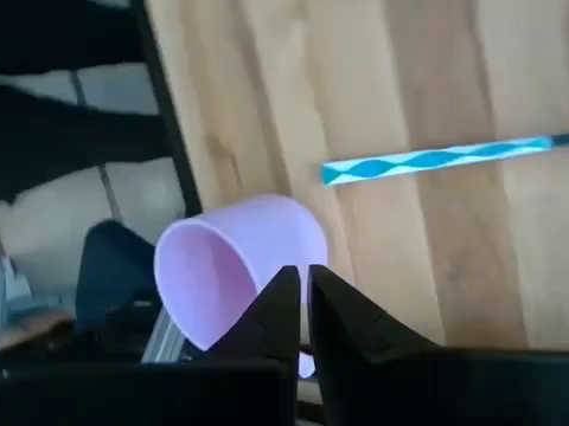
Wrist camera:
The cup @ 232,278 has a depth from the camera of 11 inches.
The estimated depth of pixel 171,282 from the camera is 10 inches.
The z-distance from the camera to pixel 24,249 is 79 inches.
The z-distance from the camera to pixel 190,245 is 10 inches.
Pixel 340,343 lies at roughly 3 inches from the camera.
